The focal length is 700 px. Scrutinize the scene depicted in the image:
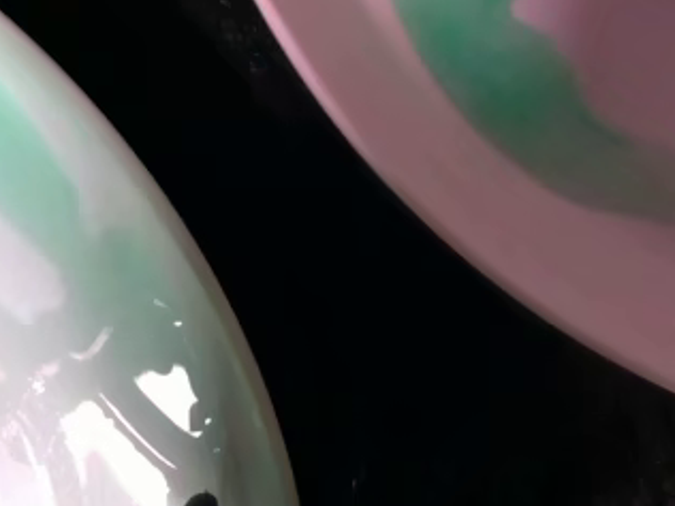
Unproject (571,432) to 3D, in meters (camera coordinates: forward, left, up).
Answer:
(0.095, -0.031, -0.024)

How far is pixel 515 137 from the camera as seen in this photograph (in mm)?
85

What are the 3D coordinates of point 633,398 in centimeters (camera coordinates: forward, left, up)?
(9.3, -3.8, -1.9)

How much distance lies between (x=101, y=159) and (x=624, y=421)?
0.255 feet

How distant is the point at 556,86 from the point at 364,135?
0.025 meters

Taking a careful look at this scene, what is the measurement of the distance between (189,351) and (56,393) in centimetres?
2.2

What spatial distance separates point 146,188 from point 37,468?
0.150 feet

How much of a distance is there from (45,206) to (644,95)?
3.06 inches

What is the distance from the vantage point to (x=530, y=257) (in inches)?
3.17

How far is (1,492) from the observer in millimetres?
100

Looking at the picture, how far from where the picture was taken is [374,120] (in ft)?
0.263

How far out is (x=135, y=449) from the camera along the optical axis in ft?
0.313

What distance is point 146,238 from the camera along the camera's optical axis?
0.091 m

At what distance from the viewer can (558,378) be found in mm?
94

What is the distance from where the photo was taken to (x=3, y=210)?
9.4 centimetres

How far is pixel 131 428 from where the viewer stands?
9.5 cm

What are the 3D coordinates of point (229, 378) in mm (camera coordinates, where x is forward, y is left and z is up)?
(92, 15, -17)

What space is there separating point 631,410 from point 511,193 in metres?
0.035
